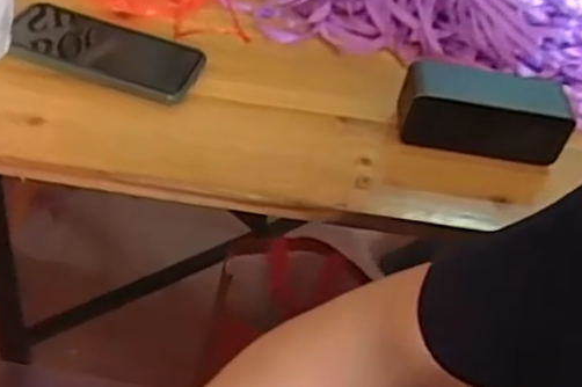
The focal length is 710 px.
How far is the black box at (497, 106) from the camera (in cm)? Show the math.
Edges: (398, 98), (574, 128)
Real span ≈ 14.6 cm
Span in the image = √((574 - 398)² + (128 - 98)²) = 179 px
Distance from the camera = focal length × real span / span in the image = 710 × 14.6 / 179 = 57.9 cm
